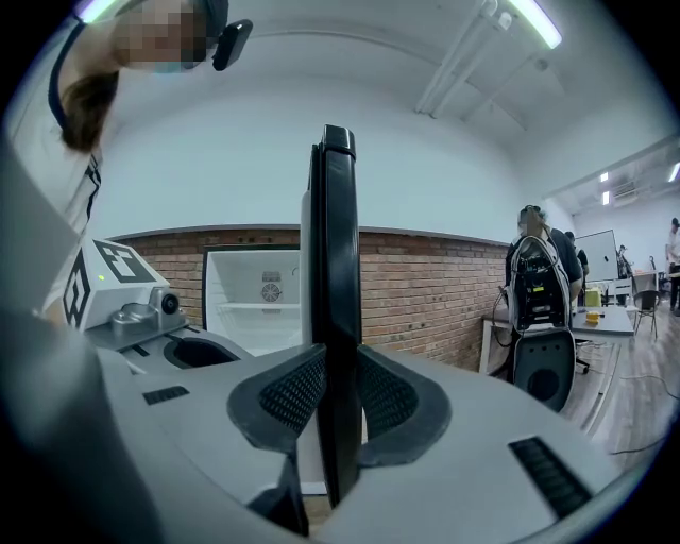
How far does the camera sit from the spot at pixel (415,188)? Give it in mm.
Approximately 1040 mm.
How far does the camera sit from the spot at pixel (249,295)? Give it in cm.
Approximately 70.3 cm.
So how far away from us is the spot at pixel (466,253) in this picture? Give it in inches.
Approximately 47.6 in.
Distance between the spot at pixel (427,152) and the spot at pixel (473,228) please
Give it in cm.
Approximately 76.2 cm.
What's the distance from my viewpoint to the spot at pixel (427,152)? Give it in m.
Approximately 1.115 m.
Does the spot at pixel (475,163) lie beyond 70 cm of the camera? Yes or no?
Yes.
